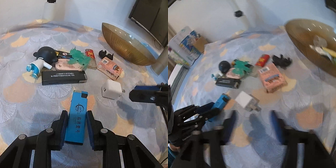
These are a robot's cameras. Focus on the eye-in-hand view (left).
closest to cam between the black lighter at 62,78 and the green toy at 78,58? the black lighter
How far would I have to move to get from the black lighter at 62,78 to the pink box at 110,68 in a straight line? Give it in meters. roughly 0.111 metres
What's the distance from my viewpoint to the black-headed figurine at 46,57? Give it in meters. roughly 0.151 metres
Find the true width of the black lighter at 62,78. Give it in meters. roughly 0.024 metres
Find which of the white charger cube at 111,90 and the pink box at 110,68 lies farther from the camera. the pink box
For this photo, is the blue lighter at 78,103 or the red lighter at 90,54 closer to the camera? the blue lighter
